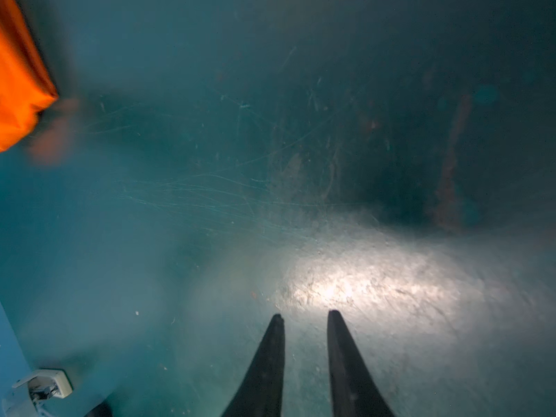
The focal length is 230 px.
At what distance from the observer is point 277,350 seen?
0.076 meters

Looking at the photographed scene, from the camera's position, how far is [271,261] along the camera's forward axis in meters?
0.156

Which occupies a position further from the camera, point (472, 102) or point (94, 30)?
point (94, 30)

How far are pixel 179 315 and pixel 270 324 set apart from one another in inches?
6.67

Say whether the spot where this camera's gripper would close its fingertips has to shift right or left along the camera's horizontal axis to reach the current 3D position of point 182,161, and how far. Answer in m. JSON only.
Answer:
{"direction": "left", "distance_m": 0.075}

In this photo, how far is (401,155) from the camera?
0.102m

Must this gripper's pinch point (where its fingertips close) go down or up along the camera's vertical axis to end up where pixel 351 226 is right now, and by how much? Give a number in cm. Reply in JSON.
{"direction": "up", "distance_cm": 3.8}

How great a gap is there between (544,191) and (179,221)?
211mm

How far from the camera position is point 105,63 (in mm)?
187

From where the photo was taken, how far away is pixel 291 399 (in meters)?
0.181

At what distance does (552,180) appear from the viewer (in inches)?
3.07

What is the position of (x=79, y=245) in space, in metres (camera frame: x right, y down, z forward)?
(-0.222, 0.038, 0.289)

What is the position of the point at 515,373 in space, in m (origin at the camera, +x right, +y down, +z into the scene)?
(0.110, 0.071, 0.101)

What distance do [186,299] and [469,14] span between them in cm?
24.7

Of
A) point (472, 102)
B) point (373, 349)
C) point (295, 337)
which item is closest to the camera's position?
point (472, 102)

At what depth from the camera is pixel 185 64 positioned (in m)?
0.150

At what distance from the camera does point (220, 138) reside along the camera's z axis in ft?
0.495

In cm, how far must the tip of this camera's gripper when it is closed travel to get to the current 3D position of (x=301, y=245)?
5.3

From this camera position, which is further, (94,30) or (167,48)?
(94,30)

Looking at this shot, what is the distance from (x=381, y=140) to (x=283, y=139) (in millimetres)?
52

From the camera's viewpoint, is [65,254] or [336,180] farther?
[65,254]

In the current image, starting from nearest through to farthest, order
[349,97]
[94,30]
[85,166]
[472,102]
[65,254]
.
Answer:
1. [472,102]
2. [349,97]
3. [94,30]
4. [85,166]
5. [65,254]

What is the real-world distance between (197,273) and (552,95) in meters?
0.222

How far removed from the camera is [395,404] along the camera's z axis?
0.137m

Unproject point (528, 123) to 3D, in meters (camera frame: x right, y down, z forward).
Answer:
(0.094, -0.030, 0.077)

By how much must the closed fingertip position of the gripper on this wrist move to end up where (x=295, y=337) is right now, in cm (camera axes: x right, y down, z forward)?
(0.5, 3.6, 6.7)

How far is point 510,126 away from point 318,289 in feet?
0.386
